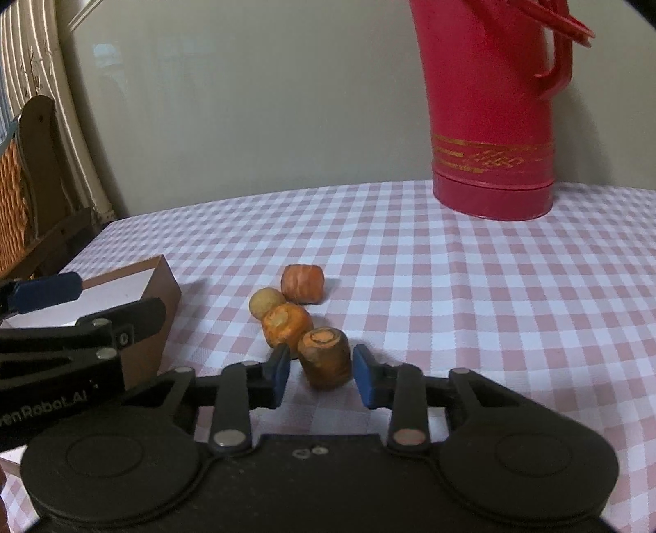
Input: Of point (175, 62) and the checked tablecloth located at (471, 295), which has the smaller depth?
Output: checked tablecloth located at (471, 295)
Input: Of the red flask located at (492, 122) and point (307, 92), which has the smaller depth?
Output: red flask located at (492, 122)
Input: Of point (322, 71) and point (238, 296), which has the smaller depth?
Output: point (238, 296)
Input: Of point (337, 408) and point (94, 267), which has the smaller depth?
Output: point (337, 408)
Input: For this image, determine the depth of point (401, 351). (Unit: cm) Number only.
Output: 17.5
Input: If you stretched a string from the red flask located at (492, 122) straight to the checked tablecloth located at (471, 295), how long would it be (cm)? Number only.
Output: 16.4
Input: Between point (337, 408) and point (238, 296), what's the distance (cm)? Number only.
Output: 14.2
